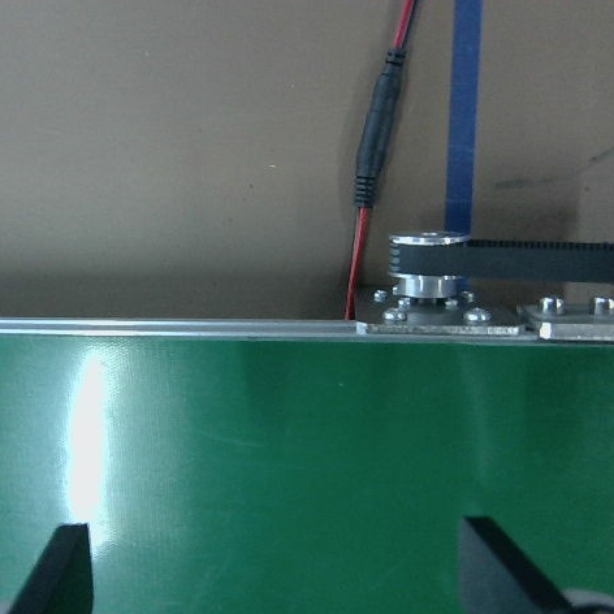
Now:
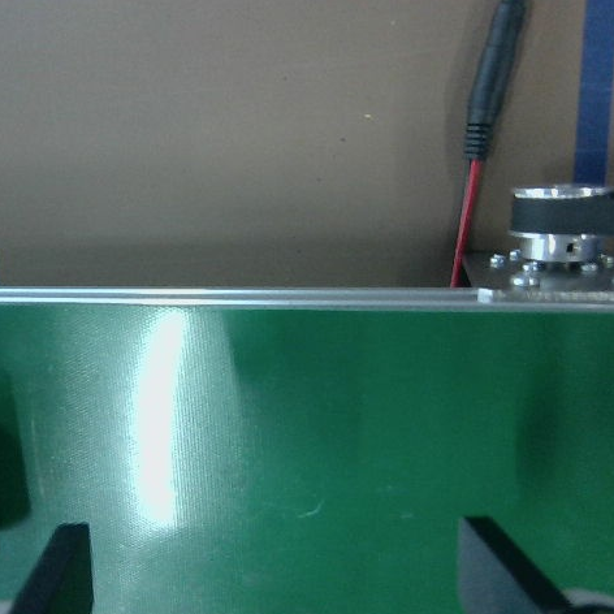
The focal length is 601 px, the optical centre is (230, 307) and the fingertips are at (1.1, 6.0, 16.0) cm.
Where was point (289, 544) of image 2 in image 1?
[235, 546]
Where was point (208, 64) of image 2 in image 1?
[130, 114]
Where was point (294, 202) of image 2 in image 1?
[210, 239]
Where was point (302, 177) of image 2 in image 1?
[216, 218]
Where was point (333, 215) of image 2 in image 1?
[244, 252]
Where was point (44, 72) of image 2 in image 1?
out of view
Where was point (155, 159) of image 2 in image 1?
[83, 198]
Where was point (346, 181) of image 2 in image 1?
[254, 222]
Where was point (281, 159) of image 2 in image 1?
[197, 201]
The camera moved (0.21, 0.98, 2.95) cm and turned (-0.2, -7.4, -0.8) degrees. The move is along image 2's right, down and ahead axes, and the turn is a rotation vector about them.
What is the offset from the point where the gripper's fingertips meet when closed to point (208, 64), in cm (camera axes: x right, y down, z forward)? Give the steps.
In image 1: (130, 114)
Lens distortion: small
With the camera's turn undone = (130, 114) rotated by (0.2, 7.4, 0.8) degrees = (211, 113)
Disparity in y = 113 - 64 = 49 px
Pixels from centre = 113 - 307 = -194 px
Depth = (focal length * move down - pixels from centre * move ahead) / disparity = (601 * 0.98 - (-194) * 2.95) / 49 = (588.98 - (-572.3)) / 49 = 1161.28 / 49 = 23.7 cm
Right of the camera = (x - centre x) * depth / focal length = (208 - 230) * 23.7 / 601 = -0.9 cm
Down from the camera = (y - centre y) * depth / focal length = (64 - 307) * 23.7 / 601 = -9.6 cm
From the fingertips = (right, down, depth) - fingertips = (-0.9, -9.6, 23.7) - (1.1, 6.0, 16.0) = (-2.0, -15.6, 7.7) cm
Between the fingers? no
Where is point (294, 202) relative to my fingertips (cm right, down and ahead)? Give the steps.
In image 1: (210, 239)
Lens distortion: small
With the camera's turn undone = (210, 239) rotated by (0.2, 7.4, 0.8) degrees = (289, 237)
Disparity in y = 237 - 202 = 35 px
Pixels from centre = 237 - 307 = -70 px
Depth = (focal length * move down - pixels from centre * move ahead) / disparity = (601 * 0.98 - (-70) * 2.95) / 35 = (588.98 - (-206.5)) / 35 = 795.48 / 35 = 22.7 cm
Right of the camera = (x - centre x) * depth / focal length = (294 - 230) * 22.7 / 601 = 2.4 cm
Down from the camera = (y - centre y) * depth / focal length = (202 - 307) * 22.7 / 601 = -4.0 cm
From the fingertips = (right, down, depth) - fingertips = (2.4, -4.0, 22.7) - (1.1, 6.0, 16.0) = (1.3, -10.0, 6.7) cm
Between the fingers? no
